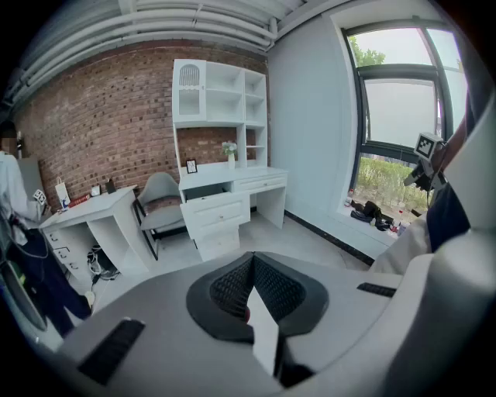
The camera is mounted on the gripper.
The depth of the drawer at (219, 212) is 24.4 in.
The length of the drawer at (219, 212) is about 14.3 in.
